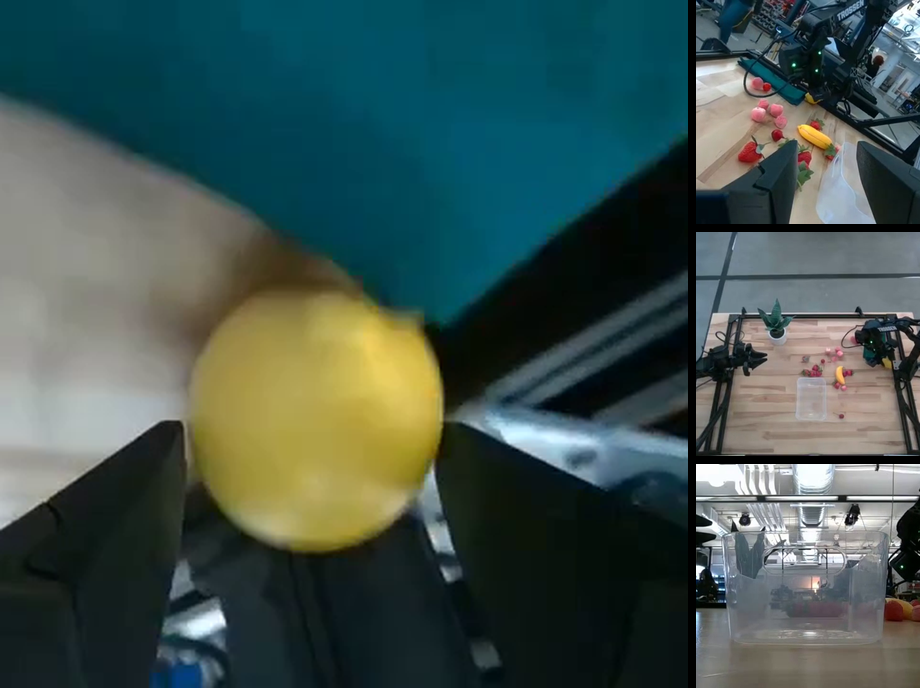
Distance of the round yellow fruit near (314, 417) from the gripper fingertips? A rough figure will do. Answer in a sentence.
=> Distance is 2 cm.
